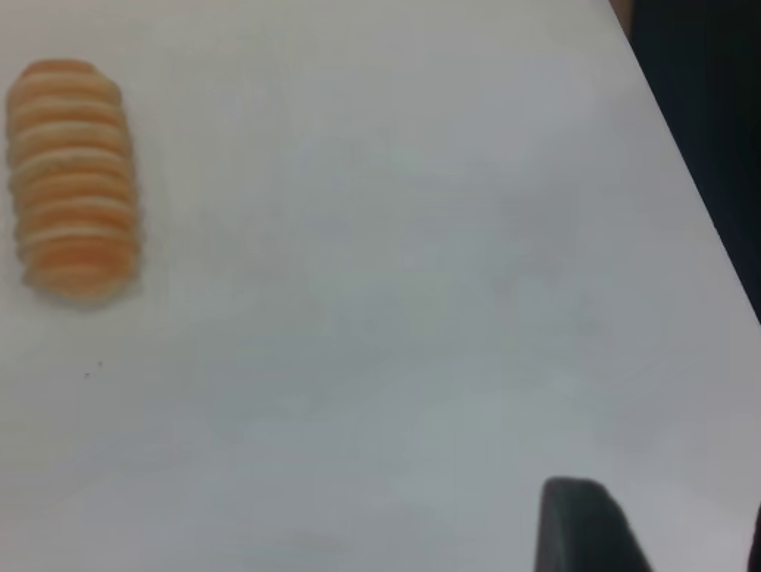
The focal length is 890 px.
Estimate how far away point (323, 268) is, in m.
0.479
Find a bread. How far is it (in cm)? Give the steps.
Position in the image: (75, 178)
Edges: (9, 187), (134, 175)
Size in pixels = sqrt((134 - 9)^2 + (187 - 175)^2) = 126 px
Actual size: about 6.4 cm
Distance from the camera = focal length * actual size / size in pixels = 890 * 6.4 / 126 = 45.2 cm
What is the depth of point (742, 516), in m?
0.424
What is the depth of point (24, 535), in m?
0.415
